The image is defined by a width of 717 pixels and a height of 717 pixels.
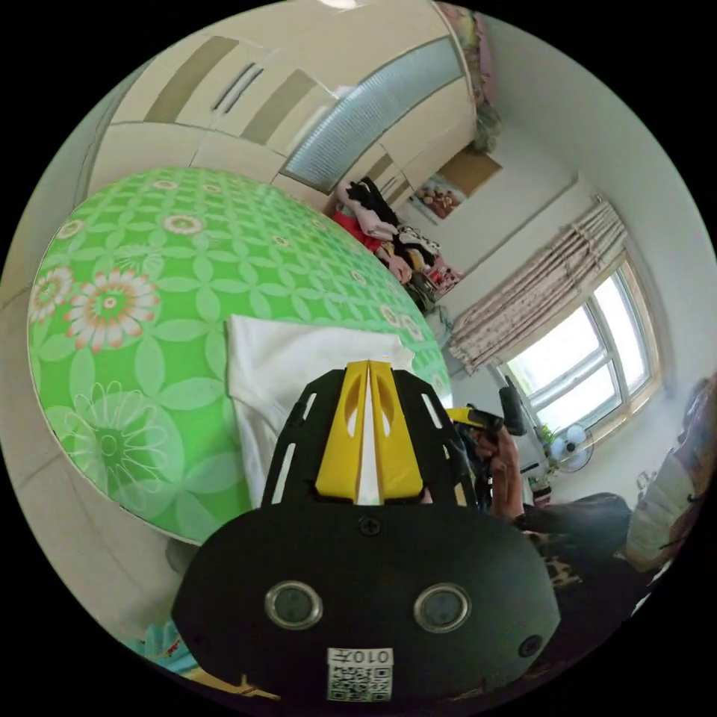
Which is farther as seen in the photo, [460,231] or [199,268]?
[460,231]

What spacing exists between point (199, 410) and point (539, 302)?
93.36 inches

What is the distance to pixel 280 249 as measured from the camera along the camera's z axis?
0.423 meters

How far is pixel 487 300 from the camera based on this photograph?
1.771 m

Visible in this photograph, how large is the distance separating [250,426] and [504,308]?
2.143 m

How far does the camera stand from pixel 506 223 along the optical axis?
5.074 feet

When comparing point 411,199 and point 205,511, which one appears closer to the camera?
point 205,511

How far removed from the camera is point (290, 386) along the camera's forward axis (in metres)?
0.251

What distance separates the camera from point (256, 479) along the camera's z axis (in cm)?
16.5

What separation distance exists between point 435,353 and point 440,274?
173.9cm

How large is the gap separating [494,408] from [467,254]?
1.757 m

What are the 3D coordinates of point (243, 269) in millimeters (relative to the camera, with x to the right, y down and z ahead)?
(-202, -164, 306)

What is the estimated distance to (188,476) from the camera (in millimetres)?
127

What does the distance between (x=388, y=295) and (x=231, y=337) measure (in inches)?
24.43

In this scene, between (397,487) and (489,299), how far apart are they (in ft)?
7.196

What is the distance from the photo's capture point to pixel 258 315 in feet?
0.918

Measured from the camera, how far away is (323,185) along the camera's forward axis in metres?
1.060

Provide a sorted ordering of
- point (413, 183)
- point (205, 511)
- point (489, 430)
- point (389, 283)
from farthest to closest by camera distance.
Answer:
point (413, 183), point (389, 283), point (489, 430), point (205, 511)

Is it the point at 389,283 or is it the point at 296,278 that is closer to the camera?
the point at 296,278

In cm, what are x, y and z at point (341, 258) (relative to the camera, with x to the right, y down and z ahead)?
(-6.3, -36.2, 65.3)

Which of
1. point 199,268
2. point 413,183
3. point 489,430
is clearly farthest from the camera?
point 413,183

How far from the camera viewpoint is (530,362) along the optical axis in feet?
6.902

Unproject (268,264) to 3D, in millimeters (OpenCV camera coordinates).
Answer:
(-180, -197, 361)
